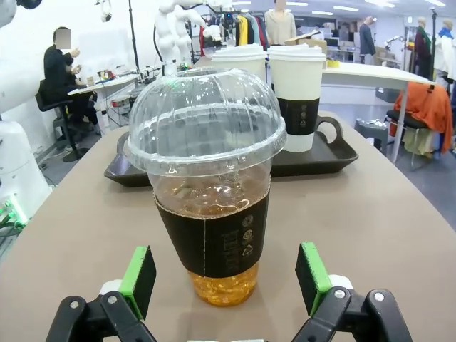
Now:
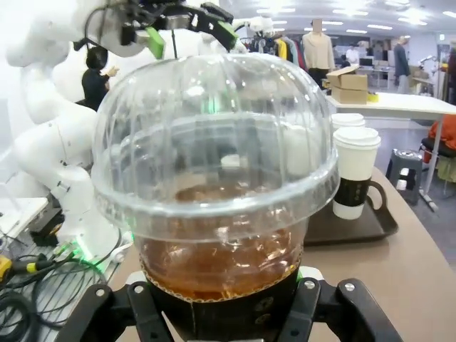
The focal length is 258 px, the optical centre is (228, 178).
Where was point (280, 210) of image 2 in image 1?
moved
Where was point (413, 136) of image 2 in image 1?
[379, 111]
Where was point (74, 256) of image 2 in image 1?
[9, 219]
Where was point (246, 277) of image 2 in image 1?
moved
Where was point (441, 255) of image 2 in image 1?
[414, 188]
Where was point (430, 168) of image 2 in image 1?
[396, 139]
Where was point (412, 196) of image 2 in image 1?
hidden
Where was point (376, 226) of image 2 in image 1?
[330, 158]
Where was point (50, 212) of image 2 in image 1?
out of view
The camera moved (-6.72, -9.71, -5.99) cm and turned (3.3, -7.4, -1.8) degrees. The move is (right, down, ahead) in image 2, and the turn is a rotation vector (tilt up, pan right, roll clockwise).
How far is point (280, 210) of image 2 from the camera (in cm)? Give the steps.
Match in image 1: it moved, so can't triangulate
Depth by eye: about 7.6 cm
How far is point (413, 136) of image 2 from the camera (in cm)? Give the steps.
Match in image 1: (379, 111)
Lens distortion: too large to triangulate
Depth by eye: about 319.9 cm
